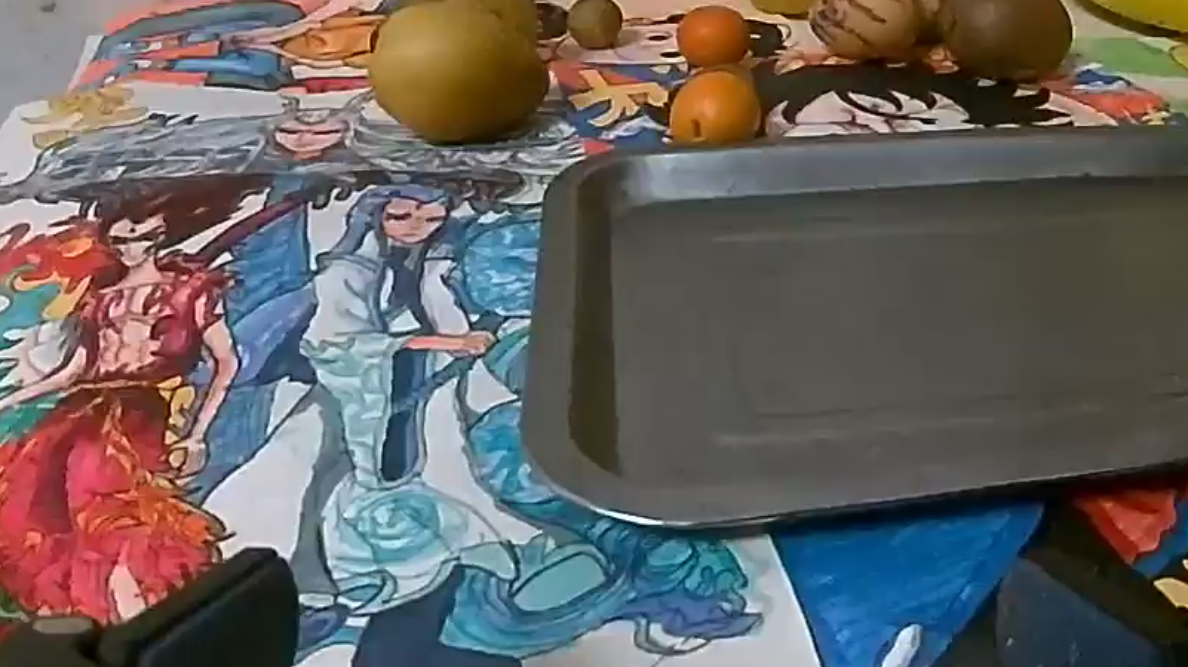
**Question:** Would tapping the striped melon from the right move it closer to the middle of the image?
A) yes
B) no
**Answer:** A

**Question:** In a 1x2 grid whose cells are indexed by increasing x, which cell contains the striped melon, column 0 or column 1?
A) column 1
B) column 0
**Answer:** A

